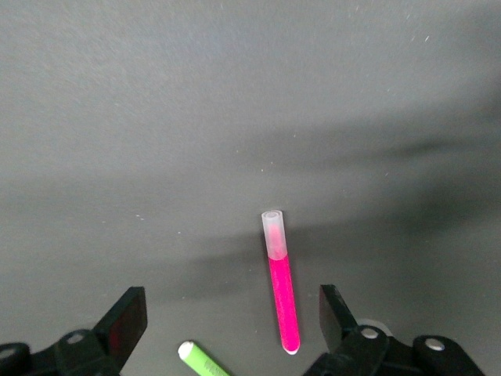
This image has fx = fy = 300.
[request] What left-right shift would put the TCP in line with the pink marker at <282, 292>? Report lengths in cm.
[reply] right: 3.4
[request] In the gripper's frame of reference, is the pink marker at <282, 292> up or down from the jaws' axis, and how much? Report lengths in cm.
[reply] down: 2.7
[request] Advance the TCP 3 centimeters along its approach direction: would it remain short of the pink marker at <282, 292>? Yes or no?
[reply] yes
